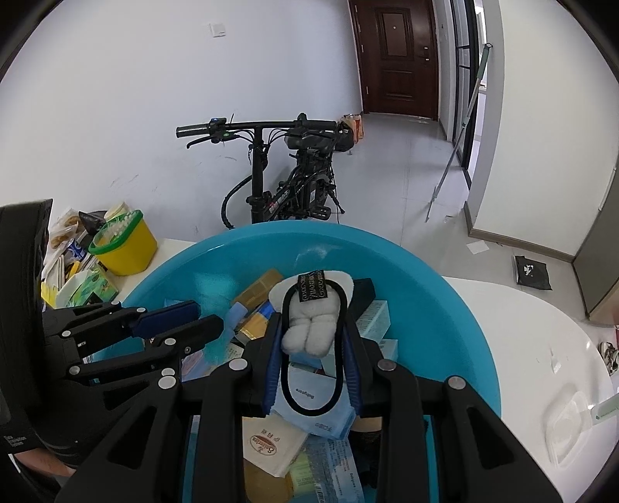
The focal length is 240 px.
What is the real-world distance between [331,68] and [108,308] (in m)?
2.679

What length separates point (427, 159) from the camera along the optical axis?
6.589 ft

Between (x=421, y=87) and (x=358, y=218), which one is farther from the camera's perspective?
(x=421, y=87)

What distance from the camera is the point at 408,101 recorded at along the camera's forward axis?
2.846 meters

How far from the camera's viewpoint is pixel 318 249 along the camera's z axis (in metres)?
0.235

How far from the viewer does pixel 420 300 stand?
17.4 centimetres

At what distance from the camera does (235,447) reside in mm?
42

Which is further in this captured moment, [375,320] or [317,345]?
[375,320]

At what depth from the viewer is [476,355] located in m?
0.121

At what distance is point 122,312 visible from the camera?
0.127 m

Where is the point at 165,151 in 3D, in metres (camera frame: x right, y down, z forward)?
(-0.528, -0.394, 0.700)

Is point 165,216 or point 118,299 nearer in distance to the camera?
point 118,299

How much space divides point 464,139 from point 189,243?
258.8cm

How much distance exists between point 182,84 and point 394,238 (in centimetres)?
135.8

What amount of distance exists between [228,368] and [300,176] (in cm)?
111.8

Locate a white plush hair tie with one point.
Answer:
(310, 329)

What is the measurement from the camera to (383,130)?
8.699 ft

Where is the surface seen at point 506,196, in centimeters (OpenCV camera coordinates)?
(113.2, -35.1, 96.6)
